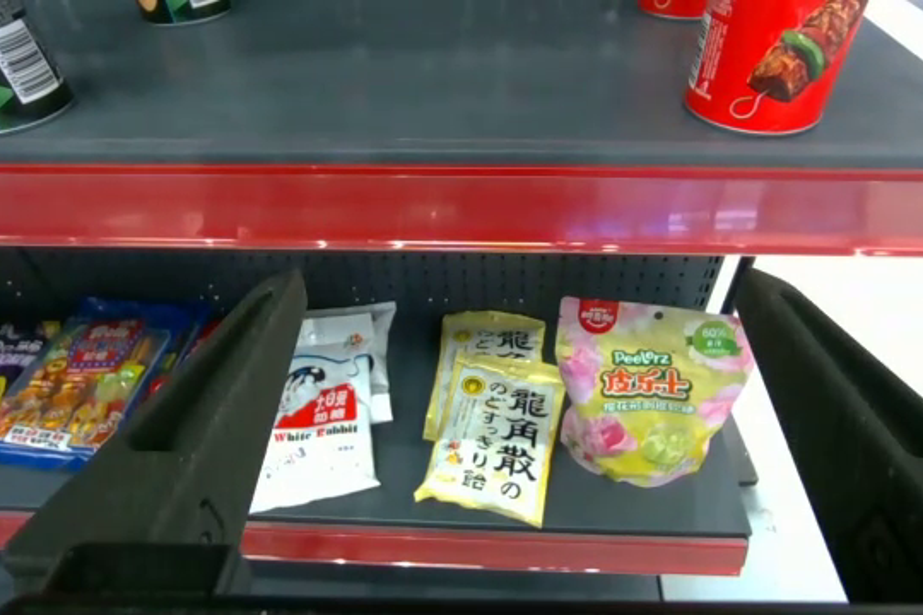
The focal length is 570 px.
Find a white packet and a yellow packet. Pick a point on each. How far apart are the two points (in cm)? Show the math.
White packet: pixel (318, 455), depth ≈ 60.1 cm
Yellow packet: pixel (505, 398), depth ≈ 64.9 cm
Difference across the image ≈ 20.8 cm
Depth difference = 64.9 - 60.1 = 4.8 cm
Total distance = √(difference across the image² + depth difference²) = √(20.8² + 4.8²) = 21.3 cm
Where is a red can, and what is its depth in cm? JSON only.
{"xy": [775, 43], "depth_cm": 24.1}
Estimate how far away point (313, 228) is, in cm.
26.2
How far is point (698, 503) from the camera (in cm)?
59.5
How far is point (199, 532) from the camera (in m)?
0.08
